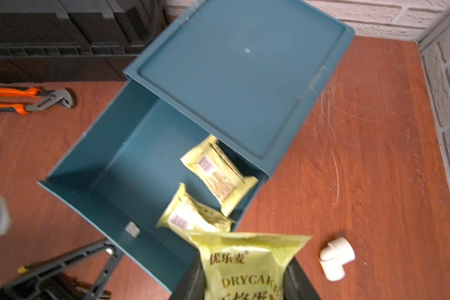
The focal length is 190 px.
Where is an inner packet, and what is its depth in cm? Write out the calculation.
Pixel: (206, 160)
Edge pixels: (192, 148), (242, 198)
Apparent size = √((242 − 192)² + (198 − 148)²) = 71 px
Actual size ≈ 8.8 cm
Depth = focal length × actual size / apparent size = 190 × 8.8 / 71 = 23.5 cm
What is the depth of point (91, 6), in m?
0.301
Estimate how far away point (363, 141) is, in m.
0.449
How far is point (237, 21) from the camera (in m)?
0.237
